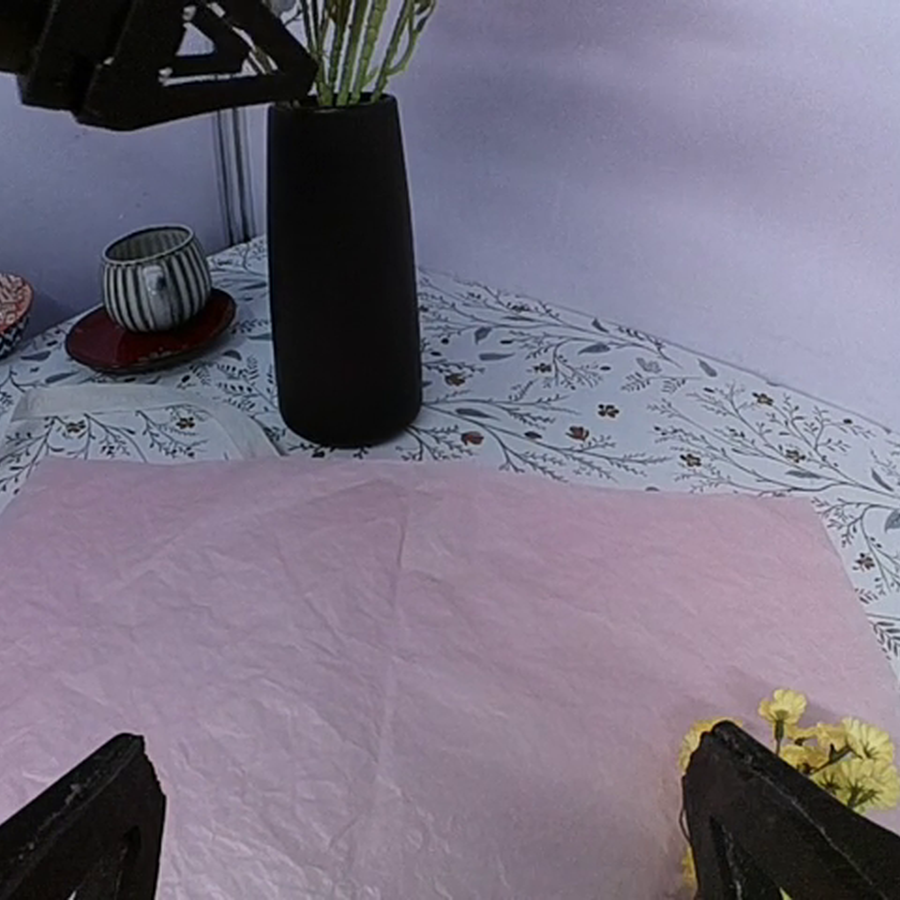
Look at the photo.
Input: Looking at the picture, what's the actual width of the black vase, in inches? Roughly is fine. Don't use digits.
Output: Three inches
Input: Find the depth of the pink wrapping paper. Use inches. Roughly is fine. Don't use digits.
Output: Eleven inches
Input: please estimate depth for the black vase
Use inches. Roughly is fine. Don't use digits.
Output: Thirteen inches
